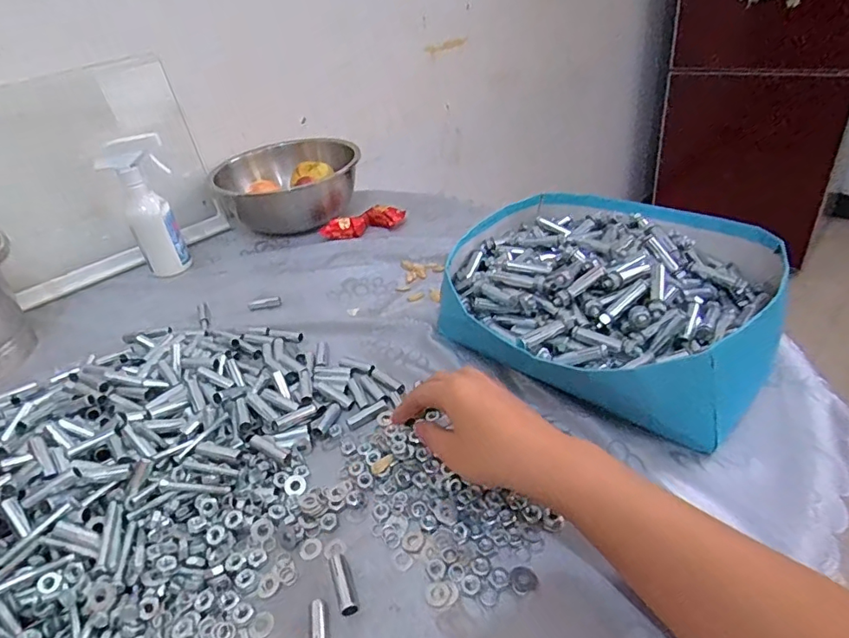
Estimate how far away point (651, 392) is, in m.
0.463
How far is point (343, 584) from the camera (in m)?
0.346
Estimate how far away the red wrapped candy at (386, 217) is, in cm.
80.7
